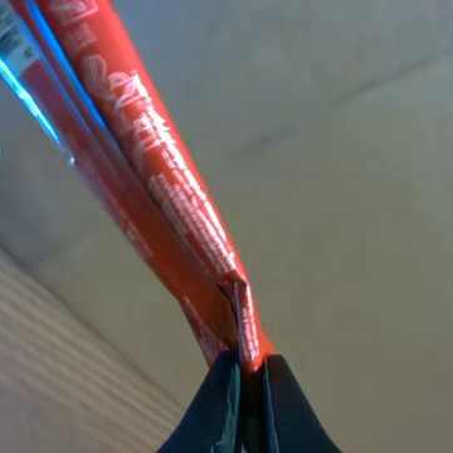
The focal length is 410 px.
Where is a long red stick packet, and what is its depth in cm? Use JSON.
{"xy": [61, 44], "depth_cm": 7.5}
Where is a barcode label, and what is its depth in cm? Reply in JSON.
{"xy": [1, 23], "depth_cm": 7.5}
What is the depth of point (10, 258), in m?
0.271
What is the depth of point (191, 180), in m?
0.085
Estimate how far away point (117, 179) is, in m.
0.085
